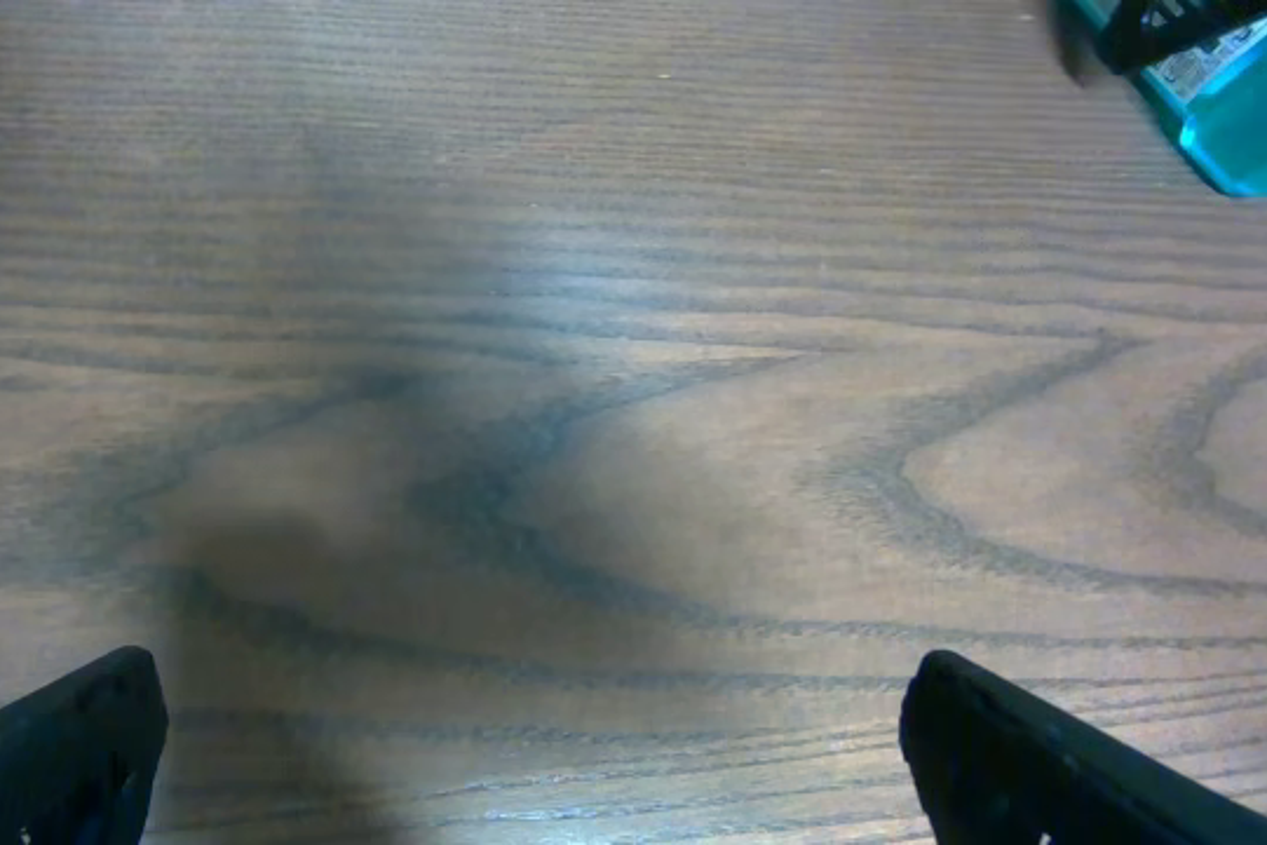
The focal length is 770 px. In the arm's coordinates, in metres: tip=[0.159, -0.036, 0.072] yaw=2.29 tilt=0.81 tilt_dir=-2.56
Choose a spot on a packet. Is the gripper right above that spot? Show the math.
Packet: pixel (1214, 95)
Where the gripper would land: (468, 695)
Gap right in the picture ≈ 0.232 m
Gap up in the picture ≈ 0.183 m
Picture right, in the arm's axes = (cos(yaw), sin(yaw)) = (cos(2.29), sin(2.29)) = (-0.659, 0.752)
Picture up, in the arm's axes = (-sin(yaw), cos(yaw)) = (-0.752, -0.659)
Move = gap right × picture right + gap up × picture up = 0.232 × (-0.659, 0.752) + 0.183 × (-0.752, -0.659) = (-0.291, 0.054) m
Target = tip + move = (0.159, -0.036) + (-0.291, 0.054) = (-0.132, 0.018) m
Length of the move = √((-0.291)² + 0.054²) = 0.296 m
Lined up (within 0.02 m)? 0.296 ≥ 0.02, so no
